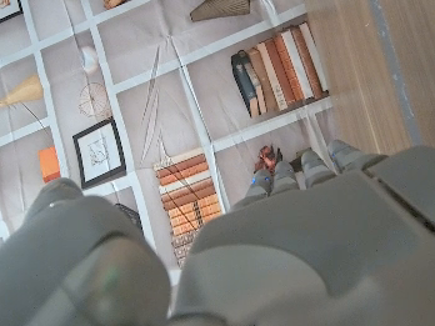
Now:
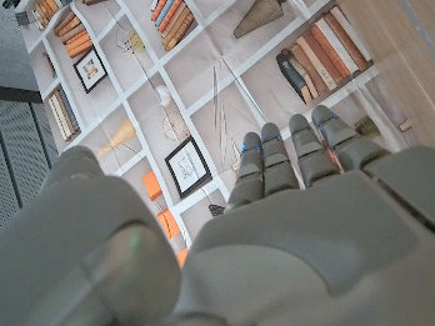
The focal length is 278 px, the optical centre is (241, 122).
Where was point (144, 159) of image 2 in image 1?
[46, 129]
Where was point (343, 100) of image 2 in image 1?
[290, 124]
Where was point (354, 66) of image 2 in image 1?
[309, 92]
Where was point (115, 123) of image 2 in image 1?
[19, 75]
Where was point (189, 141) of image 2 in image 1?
[108, 123]
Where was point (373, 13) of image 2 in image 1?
[345, 42]
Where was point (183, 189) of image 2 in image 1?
[87, 177]
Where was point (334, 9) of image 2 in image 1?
[303, 25]
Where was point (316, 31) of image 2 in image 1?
[280, 43]
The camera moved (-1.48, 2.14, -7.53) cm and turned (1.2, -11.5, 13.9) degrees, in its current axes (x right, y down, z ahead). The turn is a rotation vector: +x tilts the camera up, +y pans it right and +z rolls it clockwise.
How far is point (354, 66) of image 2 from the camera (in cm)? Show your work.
In image 1: (309, 92)
Lens distortion: small, but non-square pixels can throw off triangulation
Depth by eye: about 55.7 cm
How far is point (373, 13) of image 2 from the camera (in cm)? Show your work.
In image 1: (345, 42)
Lens distortion: small, but non-square pixels can throw off triangulation
Depth by eye: about 40.7 cm
